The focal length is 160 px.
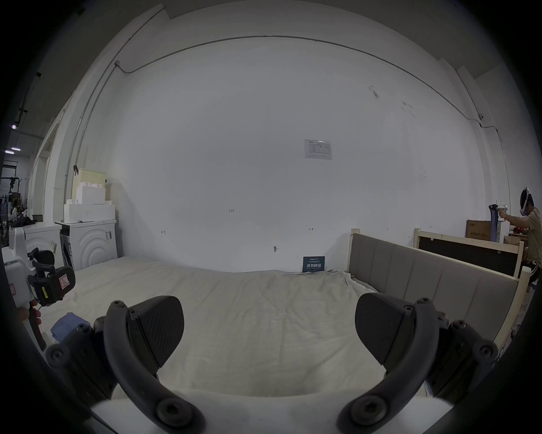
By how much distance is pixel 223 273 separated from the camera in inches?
42.93

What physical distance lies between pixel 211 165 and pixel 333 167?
0.966 metres

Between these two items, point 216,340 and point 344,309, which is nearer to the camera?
point 216,340

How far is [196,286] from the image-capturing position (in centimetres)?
82.0

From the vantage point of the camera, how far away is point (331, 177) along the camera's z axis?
1181 millimetres

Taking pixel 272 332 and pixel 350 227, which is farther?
pixel 350 227

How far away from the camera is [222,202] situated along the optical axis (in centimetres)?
117.9

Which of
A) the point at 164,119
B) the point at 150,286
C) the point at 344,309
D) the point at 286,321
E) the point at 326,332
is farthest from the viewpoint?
the point at 164,119

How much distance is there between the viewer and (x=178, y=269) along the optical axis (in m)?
1.036

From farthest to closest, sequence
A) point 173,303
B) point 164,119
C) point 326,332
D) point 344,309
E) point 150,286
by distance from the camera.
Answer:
point 164,119 → point 150,286 → point 344,309 → point 326,332 → point 173,303

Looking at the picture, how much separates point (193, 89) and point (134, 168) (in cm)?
97.2

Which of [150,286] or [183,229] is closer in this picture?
[150,286]

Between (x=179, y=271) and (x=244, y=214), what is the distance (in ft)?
2.141

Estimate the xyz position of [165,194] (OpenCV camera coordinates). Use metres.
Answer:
(-0.909, -0.199, 1.173)

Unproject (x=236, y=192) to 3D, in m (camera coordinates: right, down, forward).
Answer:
(-0.261, -0.187, 1.178)

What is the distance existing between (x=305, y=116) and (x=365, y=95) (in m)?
0.805

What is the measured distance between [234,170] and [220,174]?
4.36 inches

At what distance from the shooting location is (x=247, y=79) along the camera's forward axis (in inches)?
44.64

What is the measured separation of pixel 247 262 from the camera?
1192 millimetres

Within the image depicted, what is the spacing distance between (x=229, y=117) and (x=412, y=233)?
79.61 inches

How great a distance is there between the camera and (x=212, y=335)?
449 mm

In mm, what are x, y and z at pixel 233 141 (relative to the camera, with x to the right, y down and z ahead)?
(-305, -606, 1161)

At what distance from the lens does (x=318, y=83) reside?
1144 mm
